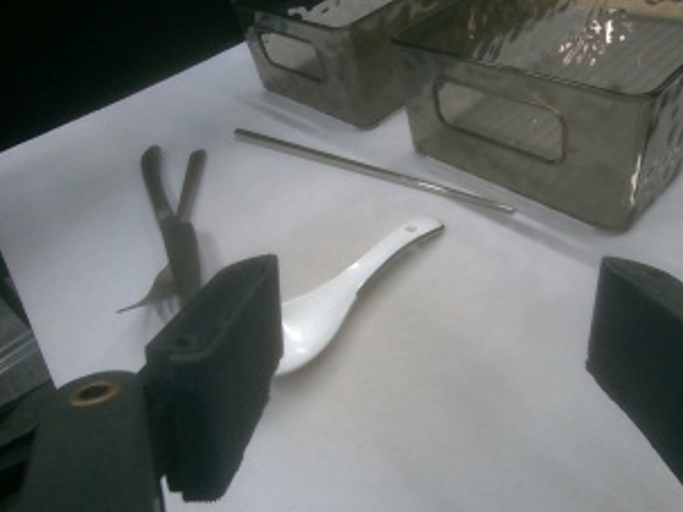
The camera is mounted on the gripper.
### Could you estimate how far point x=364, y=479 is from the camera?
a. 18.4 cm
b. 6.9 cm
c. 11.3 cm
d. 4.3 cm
a.

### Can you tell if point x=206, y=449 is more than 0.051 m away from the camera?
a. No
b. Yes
b.

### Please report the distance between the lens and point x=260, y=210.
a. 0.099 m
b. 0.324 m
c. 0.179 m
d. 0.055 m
b.

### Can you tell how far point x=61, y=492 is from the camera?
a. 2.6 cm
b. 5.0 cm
b.

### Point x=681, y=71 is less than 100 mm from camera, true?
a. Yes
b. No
b.

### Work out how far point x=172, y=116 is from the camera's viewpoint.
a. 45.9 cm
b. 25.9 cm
a.

